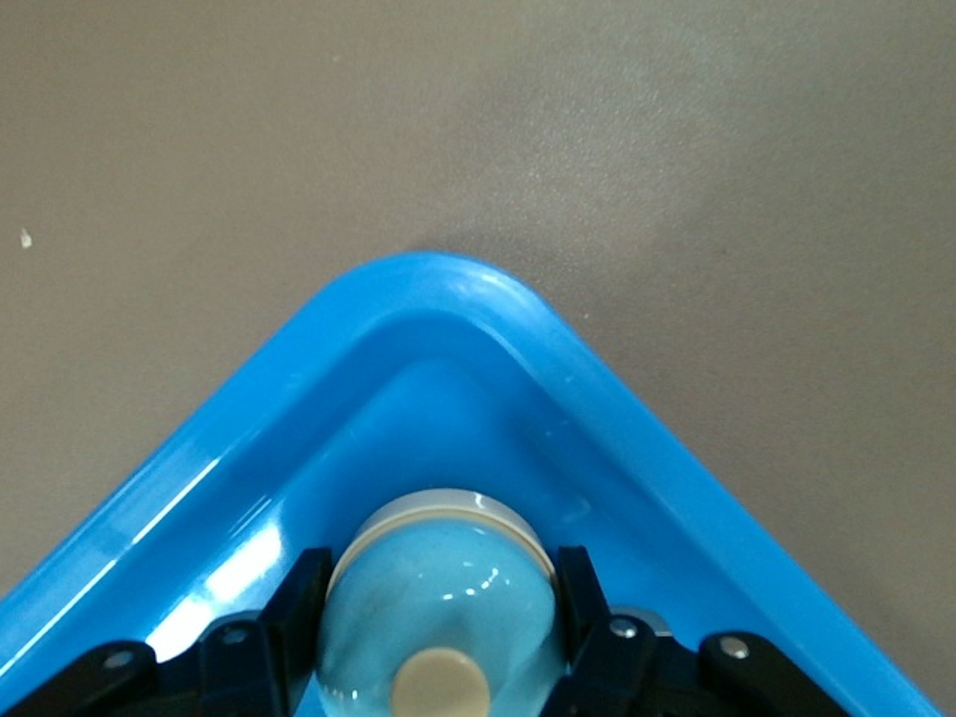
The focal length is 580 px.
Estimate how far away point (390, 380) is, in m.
0.154
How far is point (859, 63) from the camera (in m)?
0.160
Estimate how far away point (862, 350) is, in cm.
16.2
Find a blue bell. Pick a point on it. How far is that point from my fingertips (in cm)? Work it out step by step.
Where the fingertips would meet: pixel (443, 571), depth ≈ 16.4 cm
Blue bell: pixel (433, 575), depth ≈ 12.3 cm
Forward = object depth - fingertip depth = 12.3 - 16.4 = -4.1 cm
Right of the fingertips ≈ 0.1 cm
Down from the fingertips ≈ -1.4 cm
Straight-line distance = √(forward² + right² + down²) = √((-4.1)² + 0.1² + (-1.4)²) = 4.3 cm
